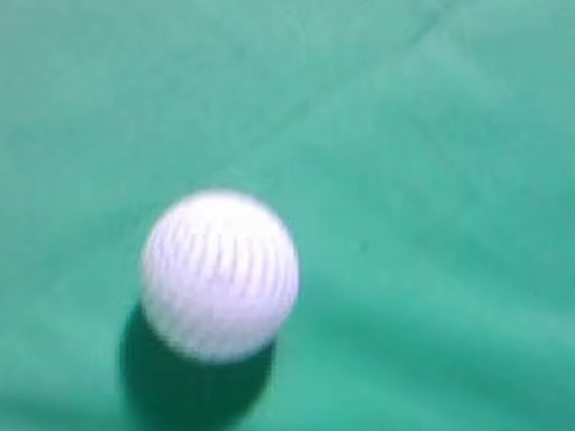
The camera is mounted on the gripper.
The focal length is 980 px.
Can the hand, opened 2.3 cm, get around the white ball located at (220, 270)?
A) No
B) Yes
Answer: A)
